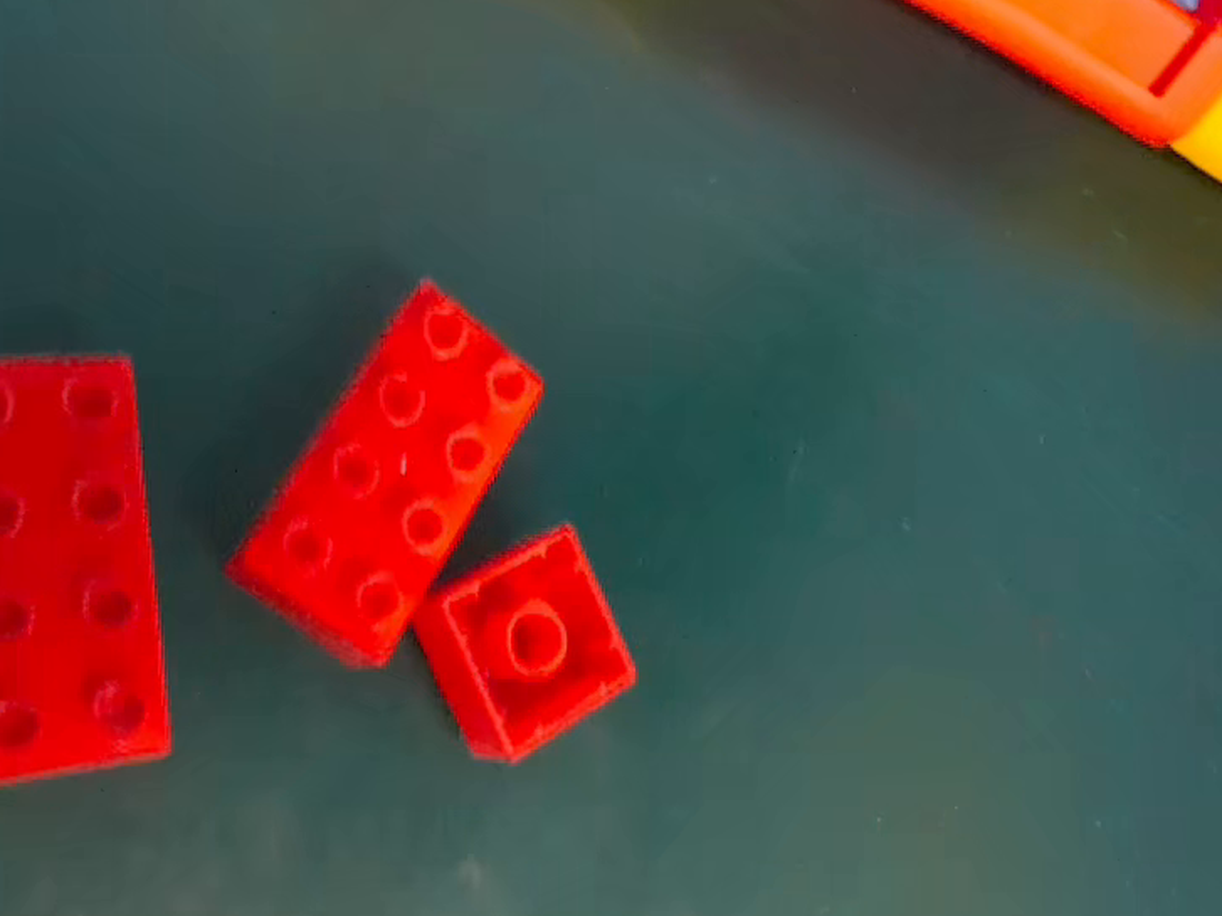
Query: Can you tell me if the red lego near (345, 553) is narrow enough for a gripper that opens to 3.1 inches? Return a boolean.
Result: True
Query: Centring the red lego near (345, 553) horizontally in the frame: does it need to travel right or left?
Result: Right
